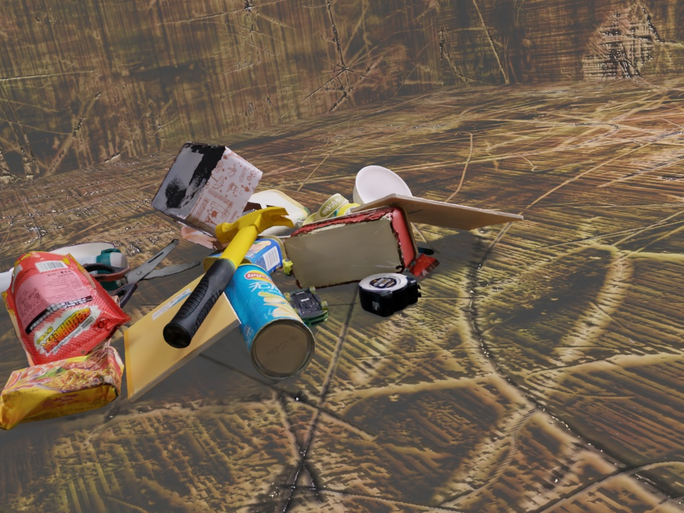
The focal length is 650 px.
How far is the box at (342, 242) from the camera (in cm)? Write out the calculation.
Edge pixels: (286, 255), (408, 228)
Real size across the line of sight ≈ 17.0 cm
Apparent size = √((408 - 286)² + (255 - 228)²) = 125 px
Distance = focal length · real size / apparent size = 650 · 17.0 / 125 = 88.4 cm
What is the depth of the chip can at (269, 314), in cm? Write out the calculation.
Edge pixels: (232, 277), (303, 369)
Real size across the line of sight ≈ 13.6 cm
Apparent size = √((303 - 232)² + (369 - 277)²) = 116 px
Distance = focal length · real size / apparent size = 650 · 13.6 / 116 = 76.2 cm
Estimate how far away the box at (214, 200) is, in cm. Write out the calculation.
Edge pixels: (180, 148), (263, 207)
Real size across the line of sight ≈ 16.5 cm
Apparent size = √((263 - 180)² + (207 - 148)²) = 102 px
Distance = focal length · real size / apparent size = 650 · 16.5 / 102 = 105.1 cm
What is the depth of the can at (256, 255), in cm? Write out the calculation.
Edge pixels: (206, 256), (286, 259)
Real size across the line of sight ≈ 12.2 cm
Apparent size = √((286 - 206)² + (259 - 256)²) = 80 px
Distance = focal length · real size / apparent size = 650 · 12.2 / 80 = 99.1 cm
